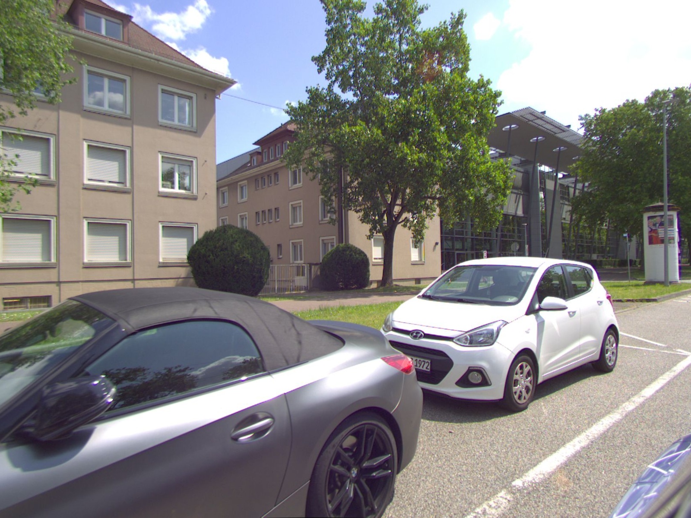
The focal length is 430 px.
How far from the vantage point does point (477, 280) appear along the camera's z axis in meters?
6.39

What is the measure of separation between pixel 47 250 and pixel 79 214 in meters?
2.04

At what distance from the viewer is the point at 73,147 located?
19.2 m

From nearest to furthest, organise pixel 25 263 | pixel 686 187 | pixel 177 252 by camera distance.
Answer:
pixel 25 263
pixel 177 252
pixel 686 187

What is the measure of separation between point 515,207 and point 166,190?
61.3 meters

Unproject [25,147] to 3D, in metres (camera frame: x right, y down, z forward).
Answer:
(-14.19, -4.77, 18.07)

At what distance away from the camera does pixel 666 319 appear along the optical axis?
10606mm

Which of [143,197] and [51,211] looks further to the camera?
[143,197]

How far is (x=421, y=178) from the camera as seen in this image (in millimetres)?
19574

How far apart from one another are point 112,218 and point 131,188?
69.3 inches

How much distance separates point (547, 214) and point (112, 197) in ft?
239

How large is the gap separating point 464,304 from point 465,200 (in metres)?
18.4

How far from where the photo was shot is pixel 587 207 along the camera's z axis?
49.7 meters

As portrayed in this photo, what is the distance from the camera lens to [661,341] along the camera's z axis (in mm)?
8008

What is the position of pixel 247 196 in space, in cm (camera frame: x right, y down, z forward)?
(-914, -556, 3916)

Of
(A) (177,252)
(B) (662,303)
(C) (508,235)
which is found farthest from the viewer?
(C) (508,235)

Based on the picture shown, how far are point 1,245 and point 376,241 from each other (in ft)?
73.3

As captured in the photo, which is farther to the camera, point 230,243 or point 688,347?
point 230,243

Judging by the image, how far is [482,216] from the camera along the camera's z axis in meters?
22.5

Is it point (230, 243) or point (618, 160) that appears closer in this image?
point (230, 243)

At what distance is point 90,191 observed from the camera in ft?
64.4

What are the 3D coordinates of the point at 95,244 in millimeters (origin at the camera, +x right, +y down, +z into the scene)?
(-12088, -661, 19968)

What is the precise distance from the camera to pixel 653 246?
2344 cm
